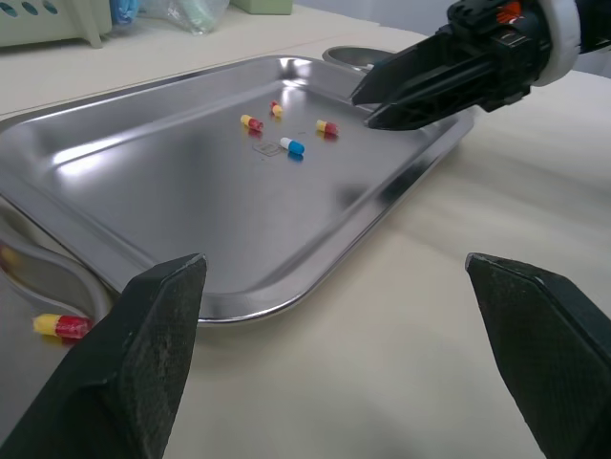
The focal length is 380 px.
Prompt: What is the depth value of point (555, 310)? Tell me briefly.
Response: 6.8 centimetres.

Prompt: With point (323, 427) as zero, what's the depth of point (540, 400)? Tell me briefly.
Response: Roughly -4.9 centimetres.

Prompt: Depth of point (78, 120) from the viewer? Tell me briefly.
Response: Roughly 23.5 centimetres.

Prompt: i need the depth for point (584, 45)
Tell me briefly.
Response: About 19.9 centimetres.

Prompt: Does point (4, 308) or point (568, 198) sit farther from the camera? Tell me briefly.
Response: My answer is point (568, 198).

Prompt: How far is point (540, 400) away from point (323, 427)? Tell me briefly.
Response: About 7.0 centimetres.

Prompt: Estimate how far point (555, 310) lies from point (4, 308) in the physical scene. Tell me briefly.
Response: About 16.8 centimetres.

